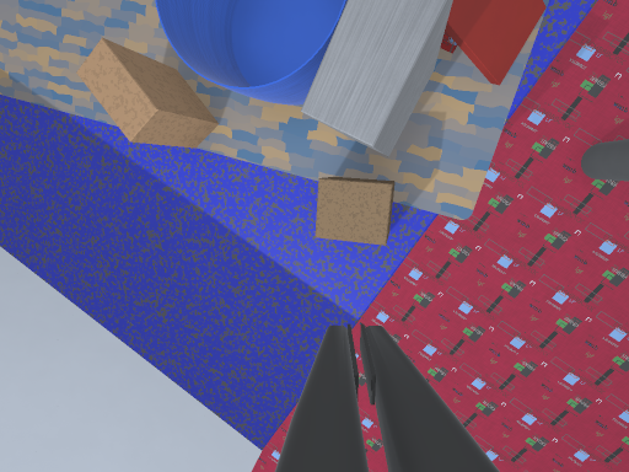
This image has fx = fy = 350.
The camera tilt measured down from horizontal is 72°.
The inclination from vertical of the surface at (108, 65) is 90°.
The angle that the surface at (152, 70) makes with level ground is 90°.
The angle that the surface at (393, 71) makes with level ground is 0°.
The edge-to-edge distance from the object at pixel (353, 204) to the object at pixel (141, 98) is 5.4 inches.
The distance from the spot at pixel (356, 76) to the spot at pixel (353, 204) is 5.0 inches.
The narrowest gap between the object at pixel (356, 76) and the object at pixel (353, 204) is 0.9 inches.
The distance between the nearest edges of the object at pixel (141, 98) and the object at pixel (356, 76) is 5.6 inches.
